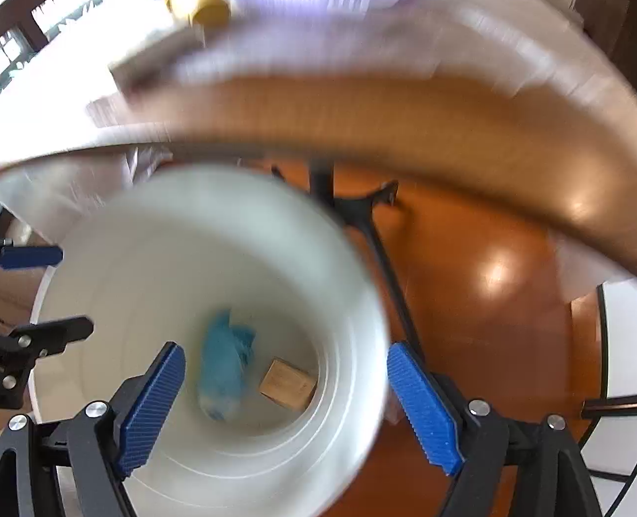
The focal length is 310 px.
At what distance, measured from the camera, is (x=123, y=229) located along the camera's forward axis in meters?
0.22

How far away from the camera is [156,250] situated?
24.7cm

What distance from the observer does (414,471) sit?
0.69 meters

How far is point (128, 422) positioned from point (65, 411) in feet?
0.60

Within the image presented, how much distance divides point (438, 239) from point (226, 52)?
978mm

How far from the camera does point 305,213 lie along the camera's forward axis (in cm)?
19.3

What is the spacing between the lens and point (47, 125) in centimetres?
11.9

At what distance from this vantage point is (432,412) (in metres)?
0.08

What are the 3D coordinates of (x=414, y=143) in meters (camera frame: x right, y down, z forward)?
(0.031, -0.037, 0.090)

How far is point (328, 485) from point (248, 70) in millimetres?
214

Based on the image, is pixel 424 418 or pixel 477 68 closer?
pixel 424 418

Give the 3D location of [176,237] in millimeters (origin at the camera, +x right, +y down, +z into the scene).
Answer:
(-124, -19, 247)

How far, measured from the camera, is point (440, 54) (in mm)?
113

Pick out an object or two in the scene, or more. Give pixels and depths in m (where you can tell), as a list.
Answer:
- blue bag [226,367]
- box [287,382]
- bin [204,233]
- wooden floor [476,332]: 0.866 m

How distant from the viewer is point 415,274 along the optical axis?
94.6 centimetres

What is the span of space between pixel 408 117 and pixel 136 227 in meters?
0.23

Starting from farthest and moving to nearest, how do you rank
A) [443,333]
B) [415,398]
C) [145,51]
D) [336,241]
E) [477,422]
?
[443,333]
[336,241]
[145,51]
[415,398]
[477,422]

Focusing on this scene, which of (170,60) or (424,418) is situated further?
(170,60)
